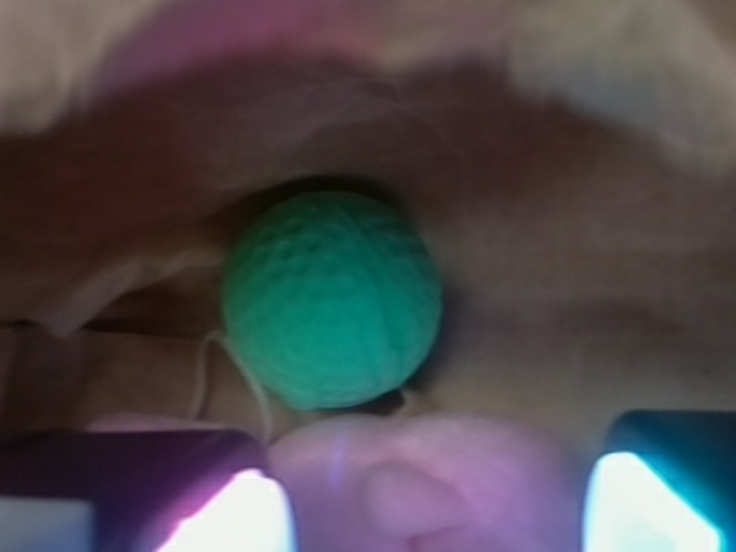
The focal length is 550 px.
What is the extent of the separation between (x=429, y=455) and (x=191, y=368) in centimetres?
7.3

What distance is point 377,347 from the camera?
10.3cm

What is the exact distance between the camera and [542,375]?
12.6 centimetres

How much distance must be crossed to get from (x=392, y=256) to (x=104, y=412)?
86 mm

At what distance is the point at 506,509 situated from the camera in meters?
0.09

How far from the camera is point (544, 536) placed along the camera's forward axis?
0.275 feet

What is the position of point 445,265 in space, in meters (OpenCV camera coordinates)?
(0.018, -0.003, 0.130)

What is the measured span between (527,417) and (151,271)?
9.4 cm

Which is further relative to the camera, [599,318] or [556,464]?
[599,318]

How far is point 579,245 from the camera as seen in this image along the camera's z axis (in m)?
0.12

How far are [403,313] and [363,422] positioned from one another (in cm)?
2.1

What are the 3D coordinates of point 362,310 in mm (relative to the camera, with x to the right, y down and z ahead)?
(-1, 6, 101)

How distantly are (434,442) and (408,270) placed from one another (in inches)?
1.29

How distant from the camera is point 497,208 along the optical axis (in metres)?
0.12

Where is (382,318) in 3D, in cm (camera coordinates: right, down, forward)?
(0.3, 0.8, 10.3)

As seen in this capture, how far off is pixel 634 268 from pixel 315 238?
74 mm

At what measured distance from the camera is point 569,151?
117mm

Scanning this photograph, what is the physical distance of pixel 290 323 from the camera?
101mm

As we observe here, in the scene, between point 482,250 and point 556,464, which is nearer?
point 556,464

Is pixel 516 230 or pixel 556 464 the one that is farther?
pixel 516 230

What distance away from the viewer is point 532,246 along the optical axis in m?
0.13
